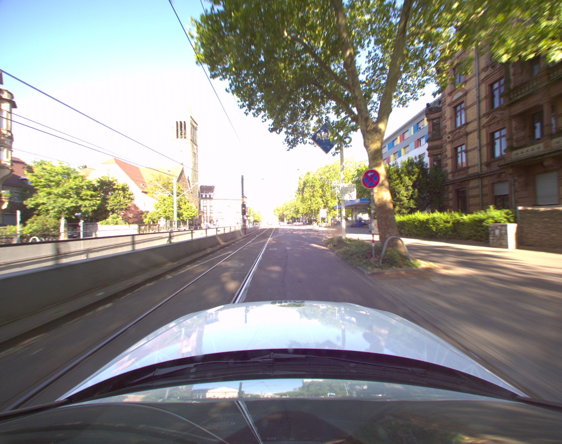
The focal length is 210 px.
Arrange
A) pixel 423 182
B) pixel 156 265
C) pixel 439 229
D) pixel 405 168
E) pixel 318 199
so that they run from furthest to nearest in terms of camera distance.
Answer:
pixel 318 199
pixel 405 168
pixel 423 182
pixel 439 229
pixel 156 265

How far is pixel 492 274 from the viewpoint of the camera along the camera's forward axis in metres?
5.11

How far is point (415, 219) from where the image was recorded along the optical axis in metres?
14.7

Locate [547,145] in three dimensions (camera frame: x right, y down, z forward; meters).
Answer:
(13.98, -3.94, 11.22)

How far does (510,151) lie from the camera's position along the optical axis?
1296 cm

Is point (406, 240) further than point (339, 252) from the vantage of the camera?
Yes

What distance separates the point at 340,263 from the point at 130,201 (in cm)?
5337

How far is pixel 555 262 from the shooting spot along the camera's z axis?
6.08 metres

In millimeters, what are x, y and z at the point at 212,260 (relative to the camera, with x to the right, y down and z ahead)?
(-3088, 1676, 8989)

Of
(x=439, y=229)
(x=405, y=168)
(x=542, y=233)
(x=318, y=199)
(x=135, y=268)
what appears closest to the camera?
(x=135, y=268)

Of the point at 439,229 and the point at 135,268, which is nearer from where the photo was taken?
the point at 135,268

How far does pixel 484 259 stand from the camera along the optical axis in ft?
22.4

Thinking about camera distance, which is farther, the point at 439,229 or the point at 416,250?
the point at 439,229

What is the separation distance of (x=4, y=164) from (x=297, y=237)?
33888mm

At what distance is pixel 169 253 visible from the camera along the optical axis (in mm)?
7410

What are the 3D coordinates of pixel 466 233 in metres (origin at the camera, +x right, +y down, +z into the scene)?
(9.47, 0.67, 10.98)

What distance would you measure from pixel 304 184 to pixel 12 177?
187 feet

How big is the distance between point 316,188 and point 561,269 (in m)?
58.5

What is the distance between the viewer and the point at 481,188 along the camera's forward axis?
1604cm

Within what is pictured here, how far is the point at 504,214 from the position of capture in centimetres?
933

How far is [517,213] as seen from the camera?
8.87 meters

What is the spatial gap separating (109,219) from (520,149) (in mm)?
51107

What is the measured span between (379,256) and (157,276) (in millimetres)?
6352
